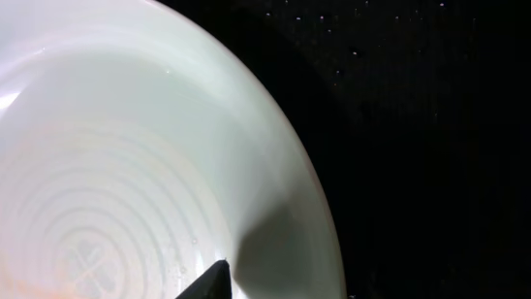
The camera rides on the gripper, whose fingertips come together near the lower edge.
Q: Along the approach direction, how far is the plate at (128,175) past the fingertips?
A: 23mm
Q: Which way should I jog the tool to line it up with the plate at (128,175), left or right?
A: left
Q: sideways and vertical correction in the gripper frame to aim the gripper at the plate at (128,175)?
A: 54mm to the left / 27mm up
